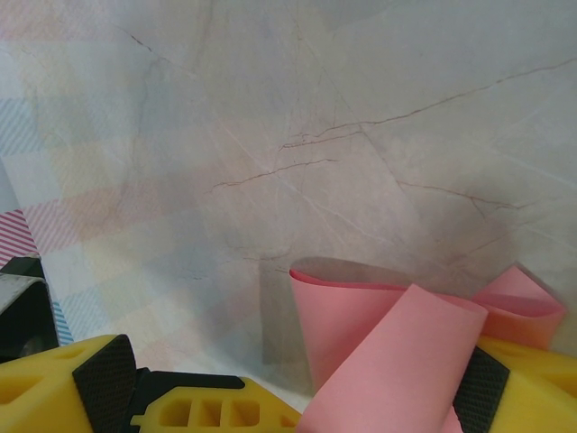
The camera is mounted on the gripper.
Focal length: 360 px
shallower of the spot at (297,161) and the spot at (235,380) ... the spot at (297,161)
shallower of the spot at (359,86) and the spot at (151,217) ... the spot at (359,86)
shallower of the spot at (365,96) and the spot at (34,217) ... the spot at (365,96)
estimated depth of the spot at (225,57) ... 11.7 cm
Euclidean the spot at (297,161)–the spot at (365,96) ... 3.0 cm
